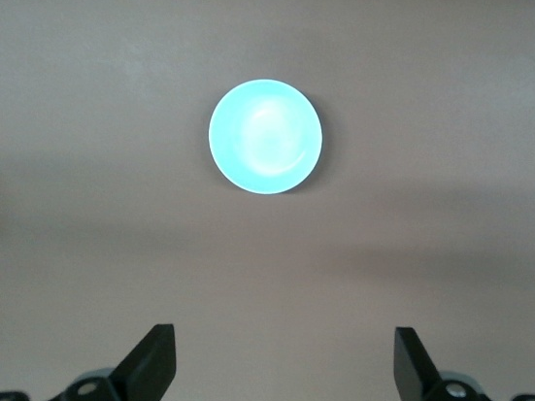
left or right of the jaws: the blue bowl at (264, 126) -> Left.
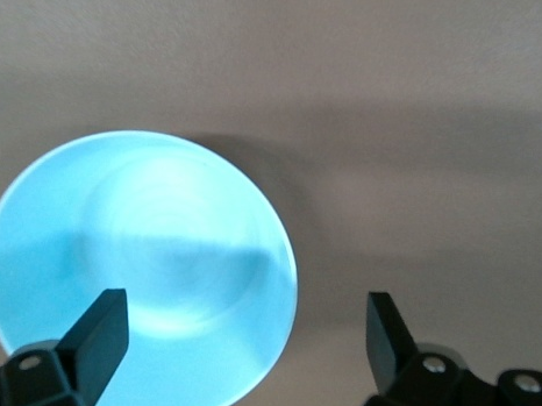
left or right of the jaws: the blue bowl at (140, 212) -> Left.
